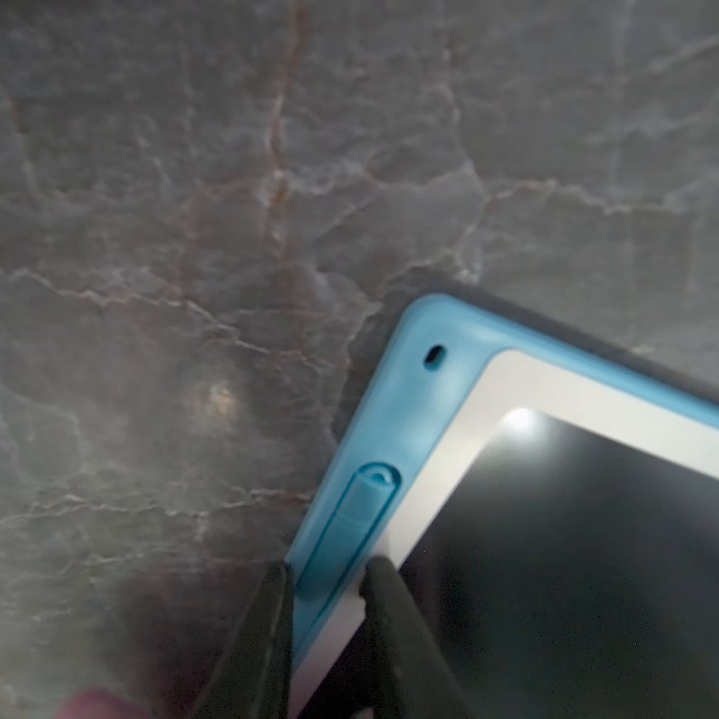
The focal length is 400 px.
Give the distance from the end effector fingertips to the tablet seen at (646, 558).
roughly 0.07 m

